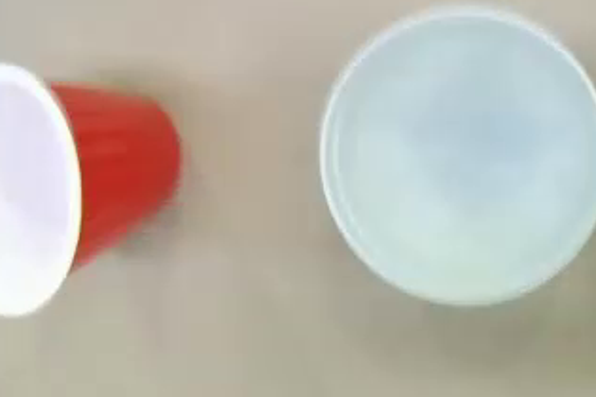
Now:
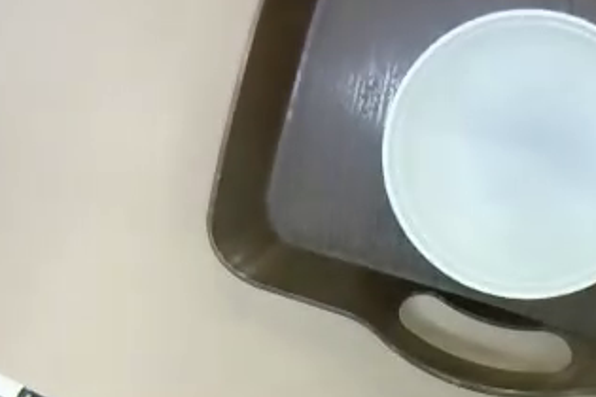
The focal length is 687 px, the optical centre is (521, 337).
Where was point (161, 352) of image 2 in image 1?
out of view
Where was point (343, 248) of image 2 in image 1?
out of view
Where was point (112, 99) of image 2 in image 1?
[492, 191]
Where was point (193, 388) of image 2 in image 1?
out of view
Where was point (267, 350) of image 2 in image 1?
out of view
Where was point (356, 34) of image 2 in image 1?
out of view
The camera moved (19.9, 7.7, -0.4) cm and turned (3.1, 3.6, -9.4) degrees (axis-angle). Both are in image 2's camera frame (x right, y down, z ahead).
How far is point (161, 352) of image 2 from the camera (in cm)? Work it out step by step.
Match in image 1: out of view, so can't triangulate
Depth ≈ 34.9 cm
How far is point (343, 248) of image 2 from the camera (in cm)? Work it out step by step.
Match in image 1: out of view, so can't triangulate
Depth ≈ 32.6 cm
